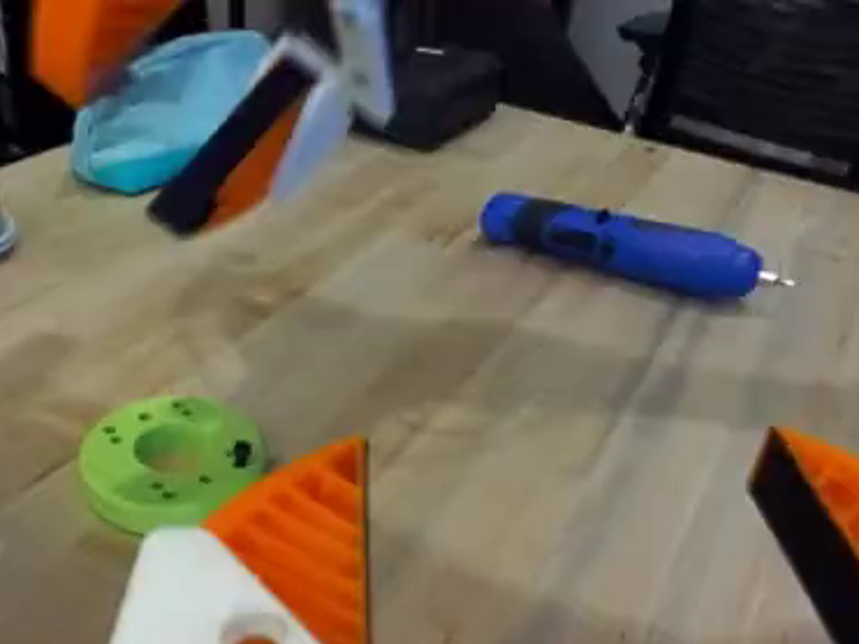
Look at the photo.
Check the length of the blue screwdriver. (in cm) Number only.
23.7

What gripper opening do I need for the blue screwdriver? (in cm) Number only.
4.2

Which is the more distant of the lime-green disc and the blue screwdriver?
blue screwdriver

